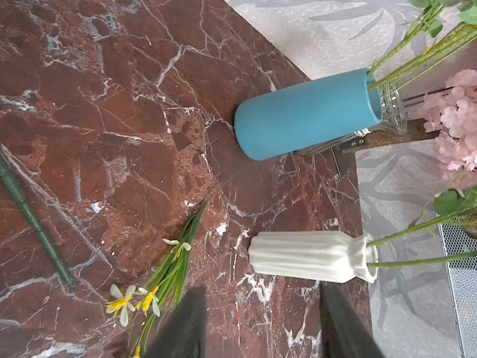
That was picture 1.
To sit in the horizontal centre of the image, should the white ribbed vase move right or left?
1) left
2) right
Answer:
1
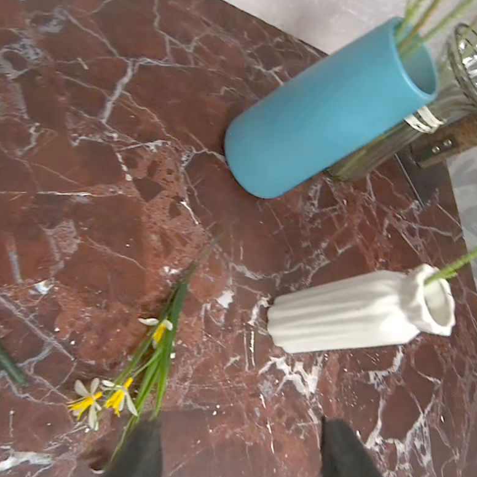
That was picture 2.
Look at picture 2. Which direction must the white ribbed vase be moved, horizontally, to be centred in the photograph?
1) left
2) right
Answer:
1
